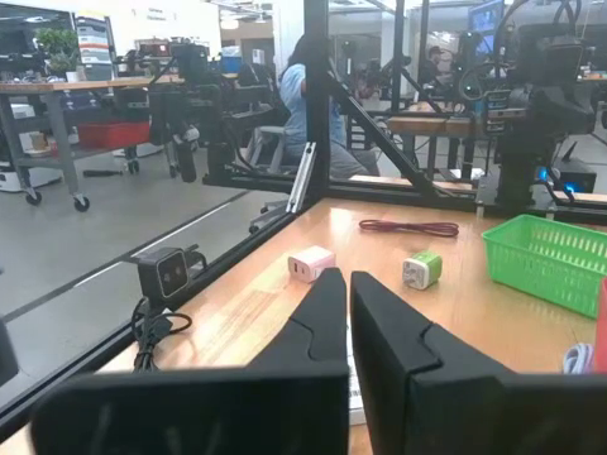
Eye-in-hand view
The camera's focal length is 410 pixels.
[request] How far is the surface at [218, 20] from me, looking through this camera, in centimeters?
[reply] The camera is 431.9 cm from the surface at [218, 20].
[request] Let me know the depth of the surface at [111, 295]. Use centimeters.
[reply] It's 215.3 cm away.
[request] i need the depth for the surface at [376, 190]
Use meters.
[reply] That's 0.795 m.
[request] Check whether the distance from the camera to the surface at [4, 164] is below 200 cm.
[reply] no
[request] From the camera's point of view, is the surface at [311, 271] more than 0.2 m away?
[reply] yes
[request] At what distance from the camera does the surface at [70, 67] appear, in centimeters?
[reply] The surface at [70, 67] sits about 319.1 cm away.
